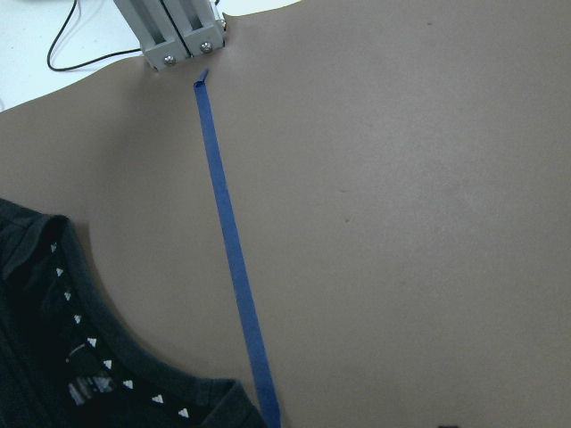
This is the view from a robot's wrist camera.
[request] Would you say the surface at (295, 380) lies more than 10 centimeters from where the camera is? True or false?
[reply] true
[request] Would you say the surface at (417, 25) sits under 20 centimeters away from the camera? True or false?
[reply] false
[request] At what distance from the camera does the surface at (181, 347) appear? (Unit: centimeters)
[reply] Its depth is about 24.3 centimeters.
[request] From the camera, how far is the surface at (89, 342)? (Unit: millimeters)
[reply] I'd say 252 millimeters.
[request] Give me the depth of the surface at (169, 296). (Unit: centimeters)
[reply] It's about 25.9 centimeters away.
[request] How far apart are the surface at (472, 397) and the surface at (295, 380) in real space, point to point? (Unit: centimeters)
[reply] Straight line: 8.7 centimeters.
